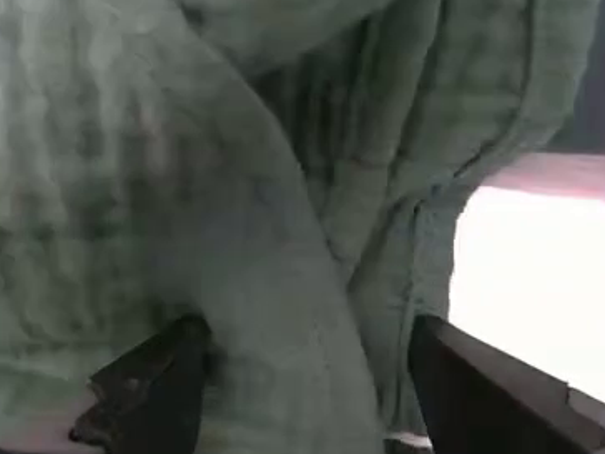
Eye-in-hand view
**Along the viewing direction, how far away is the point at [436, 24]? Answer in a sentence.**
The camera is separated from the point at [436, 24] by 9.4 cm.

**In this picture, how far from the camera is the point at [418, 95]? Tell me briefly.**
The scene depth at the point at [418, 95] is 9.7 cm.

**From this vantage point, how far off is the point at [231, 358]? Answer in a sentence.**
Along the camera's viewing axis, the point at [231, 358] is 10.1 cm out.

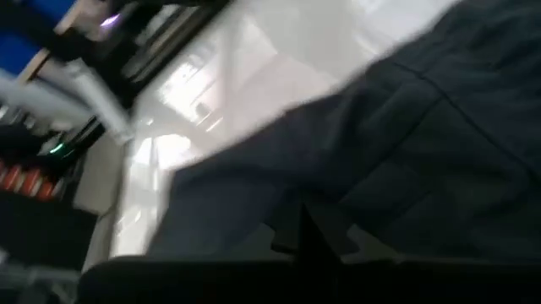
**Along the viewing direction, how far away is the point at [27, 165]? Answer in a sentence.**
The camera is separated from the point at [27, 165] by 52.5 cm.

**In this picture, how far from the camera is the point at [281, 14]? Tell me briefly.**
The scene depth at the point at [281, 14] is 31.7 cm.

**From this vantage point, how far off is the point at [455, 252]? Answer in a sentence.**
Along the camera's viewing axis, the point at [455, 252] is 11.5 cm out.

